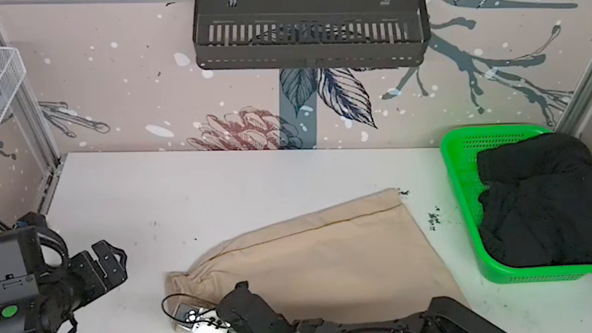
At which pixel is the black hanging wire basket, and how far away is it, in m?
(255, 28), 0.953 m
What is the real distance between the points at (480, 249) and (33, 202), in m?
0.958
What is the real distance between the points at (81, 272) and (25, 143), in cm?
60.0
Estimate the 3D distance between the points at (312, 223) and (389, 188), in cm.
20.3
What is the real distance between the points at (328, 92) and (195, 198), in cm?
36.9
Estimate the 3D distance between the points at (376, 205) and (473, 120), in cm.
31.5
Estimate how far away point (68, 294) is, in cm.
68.0
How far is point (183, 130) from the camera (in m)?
1.219
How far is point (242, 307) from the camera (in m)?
0.717
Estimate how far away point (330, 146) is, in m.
1.248
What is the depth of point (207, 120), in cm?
120.4
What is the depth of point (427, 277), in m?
1.013
